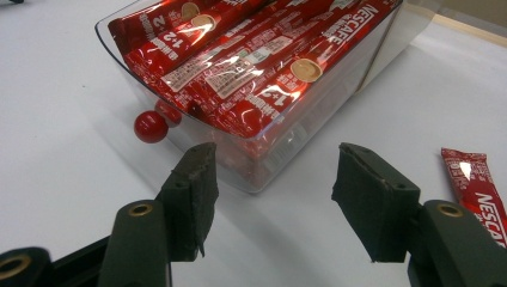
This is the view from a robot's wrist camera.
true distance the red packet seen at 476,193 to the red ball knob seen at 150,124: 0.19 m
